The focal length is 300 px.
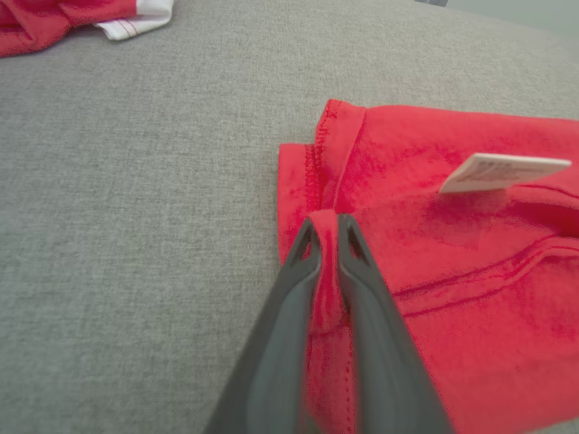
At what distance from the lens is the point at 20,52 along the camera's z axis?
0.17m

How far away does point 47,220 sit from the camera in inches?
4.73

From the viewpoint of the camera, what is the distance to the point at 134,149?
0.14m

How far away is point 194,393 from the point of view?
98 millimetres

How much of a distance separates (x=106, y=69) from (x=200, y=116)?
66 millimetres

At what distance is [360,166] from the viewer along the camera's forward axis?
0.439 ft

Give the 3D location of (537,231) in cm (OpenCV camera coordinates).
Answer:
(11.4, 0.7, 12.3)

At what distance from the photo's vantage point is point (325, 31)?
0.708ft

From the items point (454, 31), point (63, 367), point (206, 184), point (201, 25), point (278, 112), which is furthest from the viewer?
point (454, 31)

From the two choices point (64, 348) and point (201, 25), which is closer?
point (64, 348)

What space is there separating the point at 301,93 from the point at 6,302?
158 mm

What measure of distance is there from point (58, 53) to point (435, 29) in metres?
0.28

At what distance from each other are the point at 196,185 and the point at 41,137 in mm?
76

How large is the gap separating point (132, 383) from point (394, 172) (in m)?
0.13

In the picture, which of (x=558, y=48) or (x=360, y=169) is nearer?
(x=360, y=169)

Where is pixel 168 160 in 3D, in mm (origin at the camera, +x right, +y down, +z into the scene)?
(-54, -26, 138)

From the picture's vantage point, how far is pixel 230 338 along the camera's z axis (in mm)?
105

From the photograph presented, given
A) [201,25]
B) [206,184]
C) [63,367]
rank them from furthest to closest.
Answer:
[201,25]
[206,184]
[63,367]

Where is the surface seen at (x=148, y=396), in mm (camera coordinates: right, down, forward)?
(-44, 57, 97)

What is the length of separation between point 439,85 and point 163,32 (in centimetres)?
18.7

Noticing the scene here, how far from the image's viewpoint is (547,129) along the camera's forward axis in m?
0.14

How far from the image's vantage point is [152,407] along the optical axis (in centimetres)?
9.6

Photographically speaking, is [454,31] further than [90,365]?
Yes
